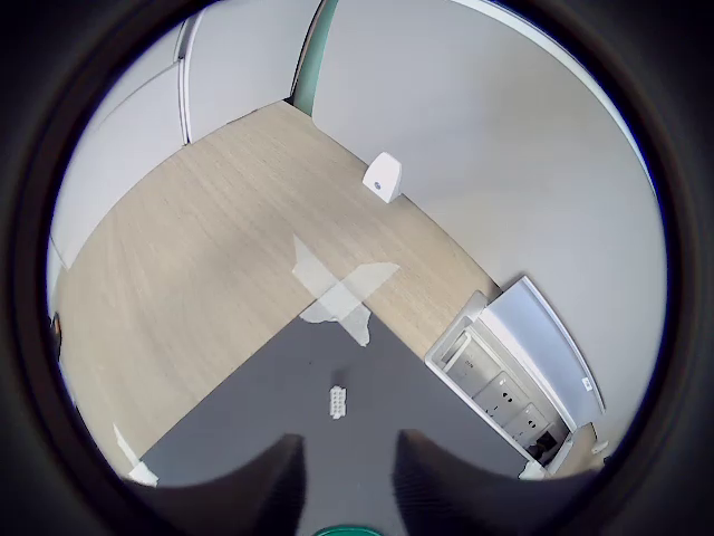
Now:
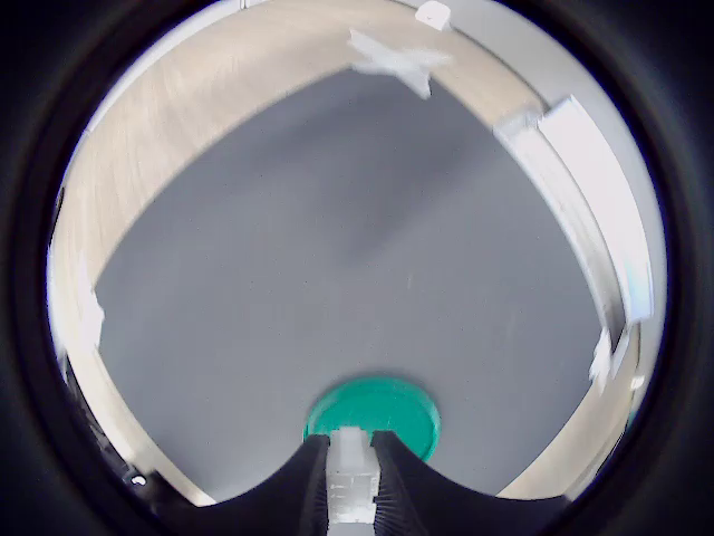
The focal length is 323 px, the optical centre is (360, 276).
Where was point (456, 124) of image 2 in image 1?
[392, 368]
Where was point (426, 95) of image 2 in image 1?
[365, 341]
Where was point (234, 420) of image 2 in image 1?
out of view
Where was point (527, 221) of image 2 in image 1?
[449, 428]
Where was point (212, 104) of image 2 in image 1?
[192, 351]
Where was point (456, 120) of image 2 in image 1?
[392, 363]
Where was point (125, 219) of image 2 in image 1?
[155, 429]
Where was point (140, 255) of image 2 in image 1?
[181, 458]
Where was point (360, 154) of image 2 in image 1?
[318, 415]
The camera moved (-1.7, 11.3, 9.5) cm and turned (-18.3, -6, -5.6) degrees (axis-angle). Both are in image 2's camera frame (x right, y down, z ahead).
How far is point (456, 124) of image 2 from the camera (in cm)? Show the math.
Same point in image 1: (392, 368)
Lens distortion: too large to triangulate
Estimated depth ~ 20.4 cm
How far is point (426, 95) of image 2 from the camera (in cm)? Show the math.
Same point in image 1: (365, 341)
Lens distortion: too large to triangulate
Estimated depth ~ 20.4 cm
